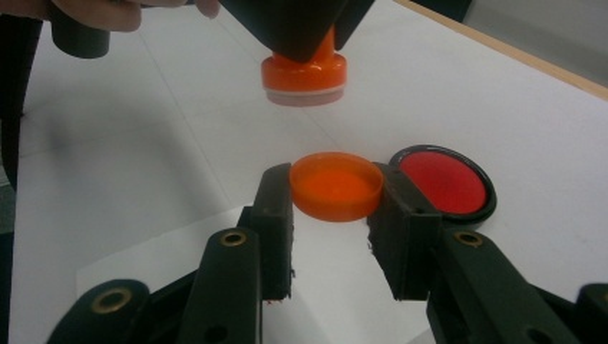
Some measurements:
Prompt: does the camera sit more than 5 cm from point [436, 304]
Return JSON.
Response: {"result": true}

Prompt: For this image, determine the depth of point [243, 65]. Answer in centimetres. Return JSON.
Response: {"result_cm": 30.9}

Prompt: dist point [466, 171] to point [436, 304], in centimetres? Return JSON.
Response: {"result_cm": 16.1}

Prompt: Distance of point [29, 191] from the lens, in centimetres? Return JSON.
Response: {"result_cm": 18.4}

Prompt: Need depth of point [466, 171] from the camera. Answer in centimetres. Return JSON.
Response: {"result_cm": 20.8}

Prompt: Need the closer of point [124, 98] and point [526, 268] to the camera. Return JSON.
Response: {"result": "point [526, 268]"}

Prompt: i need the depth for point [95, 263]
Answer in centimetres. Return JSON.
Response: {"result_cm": 15.6}

